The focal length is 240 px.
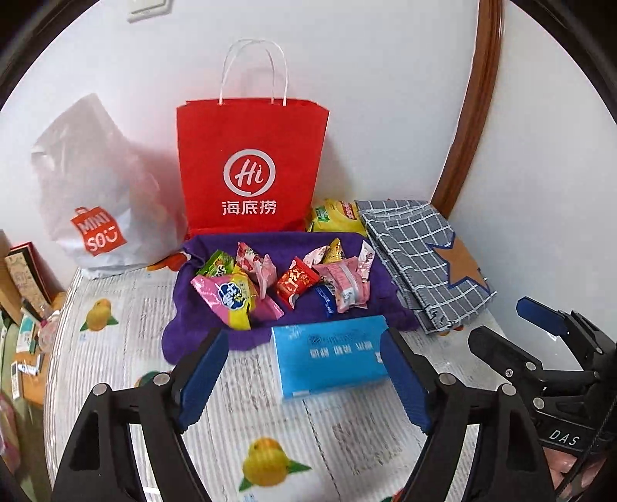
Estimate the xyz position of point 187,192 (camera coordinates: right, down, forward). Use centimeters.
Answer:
(-19.2, -12.6, 34.4)

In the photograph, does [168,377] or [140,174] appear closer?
[168,377]

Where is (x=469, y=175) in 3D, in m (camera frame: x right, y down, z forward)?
(0.491, -0.276, 0.537)

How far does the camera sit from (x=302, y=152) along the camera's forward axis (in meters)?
0.344

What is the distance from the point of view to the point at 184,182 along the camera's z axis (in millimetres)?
330

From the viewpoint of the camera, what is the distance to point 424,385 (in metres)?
0.068

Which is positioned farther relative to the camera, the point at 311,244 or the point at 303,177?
the point at 311,244

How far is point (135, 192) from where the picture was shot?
27.8 centimetres

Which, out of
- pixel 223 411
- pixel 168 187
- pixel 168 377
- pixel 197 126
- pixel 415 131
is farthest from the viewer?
pixel 415 131

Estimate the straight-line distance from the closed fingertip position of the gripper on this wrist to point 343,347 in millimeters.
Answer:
154

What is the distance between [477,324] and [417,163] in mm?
445

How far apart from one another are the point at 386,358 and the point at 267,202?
348 mm

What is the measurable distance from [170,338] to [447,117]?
0.791 m

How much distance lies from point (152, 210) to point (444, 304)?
0.533 metres

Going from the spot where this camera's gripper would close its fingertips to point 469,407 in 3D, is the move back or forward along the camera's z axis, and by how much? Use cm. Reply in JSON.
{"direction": "back", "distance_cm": 7.6}

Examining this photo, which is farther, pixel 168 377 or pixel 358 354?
pixel 358 354

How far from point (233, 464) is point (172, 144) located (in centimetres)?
52.8

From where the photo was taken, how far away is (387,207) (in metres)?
0.538

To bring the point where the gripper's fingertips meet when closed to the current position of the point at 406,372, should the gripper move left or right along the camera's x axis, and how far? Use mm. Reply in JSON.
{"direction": "right", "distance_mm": 41}

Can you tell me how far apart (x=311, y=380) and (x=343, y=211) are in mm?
385

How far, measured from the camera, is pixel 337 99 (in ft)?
1.314

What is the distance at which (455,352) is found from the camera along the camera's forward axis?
13.39 inches

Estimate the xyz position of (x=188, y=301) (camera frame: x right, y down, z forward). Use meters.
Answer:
(-0.165, 0.047, 0.308)

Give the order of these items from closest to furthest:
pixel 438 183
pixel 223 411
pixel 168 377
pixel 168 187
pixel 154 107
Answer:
1. pixel 168 377
2. pixel 223 411
3. pixel 154 107
4. pixel 168 187
5. pixel 438 183

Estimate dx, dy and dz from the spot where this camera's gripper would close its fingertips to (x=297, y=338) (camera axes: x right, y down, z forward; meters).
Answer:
(-0.008, 0.046, 0.136)

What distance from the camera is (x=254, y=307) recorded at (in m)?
0.303

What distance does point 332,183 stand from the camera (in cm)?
54.6
